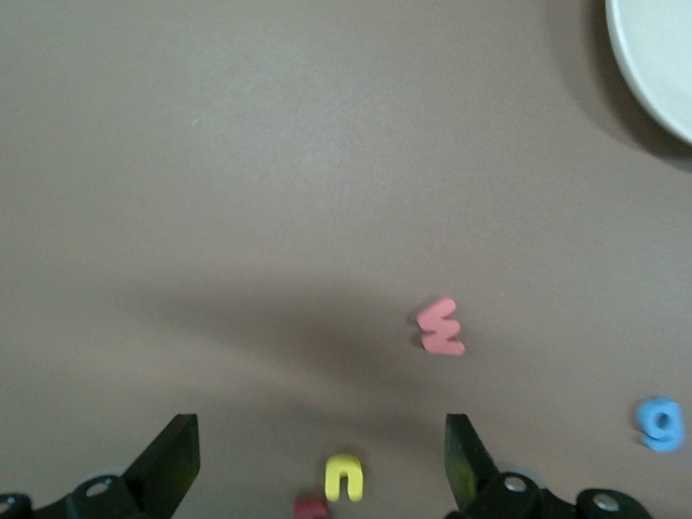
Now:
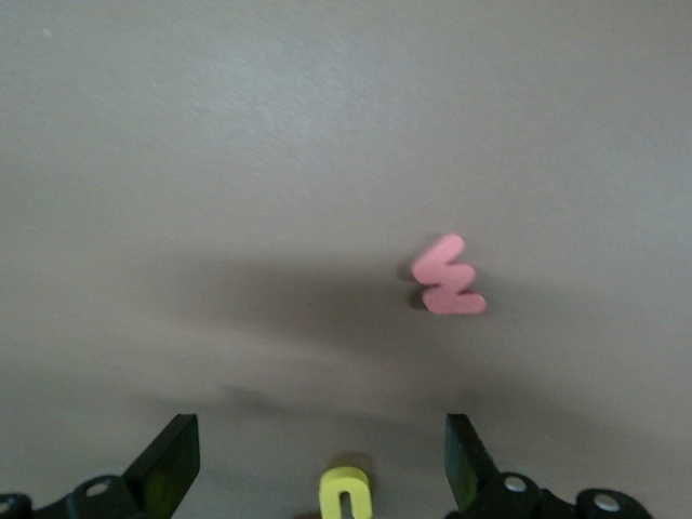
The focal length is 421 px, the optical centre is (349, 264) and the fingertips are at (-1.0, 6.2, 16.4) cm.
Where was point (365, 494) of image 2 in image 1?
[360, 480]
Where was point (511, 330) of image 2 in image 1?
[484, 369]
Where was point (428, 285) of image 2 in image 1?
[427, 332]
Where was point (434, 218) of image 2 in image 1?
[437, 285]
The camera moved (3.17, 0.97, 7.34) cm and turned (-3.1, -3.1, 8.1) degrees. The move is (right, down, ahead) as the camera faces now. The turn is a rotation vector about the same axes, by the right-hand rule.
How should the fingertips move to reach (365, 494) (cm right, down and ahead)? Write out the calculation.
Match in image 1: (360, 480)
Lens distortion: small
With the camera's turn undone = (360, 480) rotated by (3.1, 3.1, -8.1) degrees = (410, 448)
Shift in y = 448 - 494 = -46 px
Pixels from centre = 448 - 264 = 184 px
Depth = (focal length * move down - pixels from centre * move ahead) / shift = (421 * 0.97 - 184 * 7.34) / (-46) = (408.37 - 1350.56) / (-46) = -942.19 / (-46) = 20.5 cm
Right of the camera ≈ 0.8 cm
Down from the camera ≈ 11.4 cm
From the fingertips = (right, down, depth) - fingertips = (0.8, 11.4, 20.5) - (-1.0, 6.2, 16.4) = (1.8, 5.2, 4.1) cm
Would the fingertips close on that exact spot? no
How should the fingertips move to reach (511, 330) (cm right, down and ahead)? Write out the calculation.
Match in image 1: (484, 369)
Lens distortion: small
With the camera's turn undone = (484, 369) rotated by (3.1, 3.1, -8.1) degrees = (520, 325)
Shift in x = 520 - 511 = 9 px, too small to triangulate
Estimated depth ≈ 18.9 cm
Right of the camera = (x - centre x) * depth / focal length = (511 - 349) * 18.9 / 421 = 7.3 cm
Down from the camera = (y - centre y) * depth / focal length = (330 - 264) * 18.9 / 421 = 3.0 cm
From the fingertips = (right, down, depth) - fingertips = (7.3, 3.0, 18.9) - (-1.0, 6.2, 16.4) = (8.3, -3.2, 2.5) cm
Would the fingertips close on that exact spot? no
